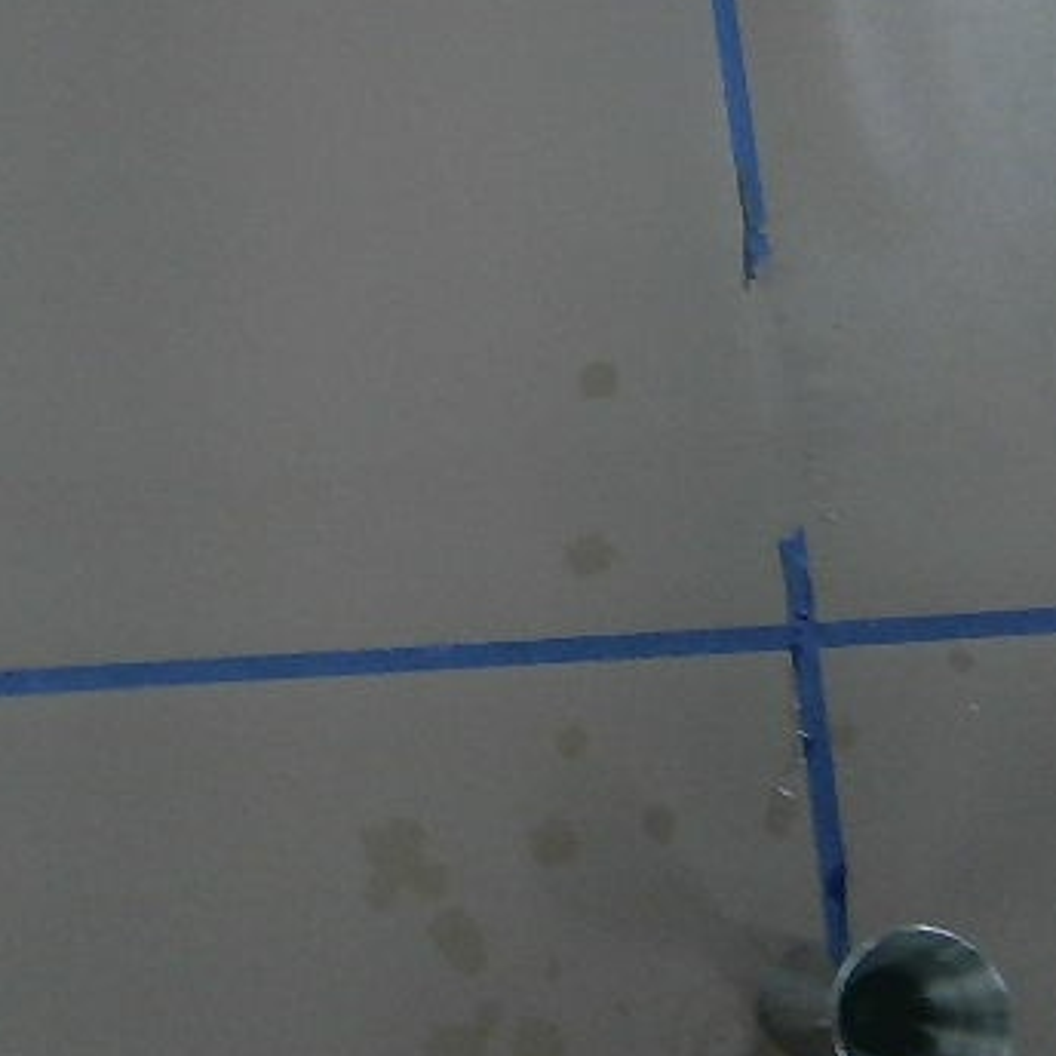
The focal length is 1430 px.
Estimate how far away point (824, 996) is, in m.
0.491
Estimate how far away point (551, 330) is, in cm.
56.8
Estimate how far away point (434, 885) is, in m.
0.503
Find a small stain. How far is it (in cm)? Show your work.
Pixel: (458, 937)
Opposite edges: (438, 912), (484, 969)
Span in pixels = sqrt((484 - 438)**2 + (969 - 912)**2) = 73 px
True span ~ 2.5 cm
Distance from the camera = focal length * true span / span in pixels = 1430 * 2.5 / 73 = 49.0 cm
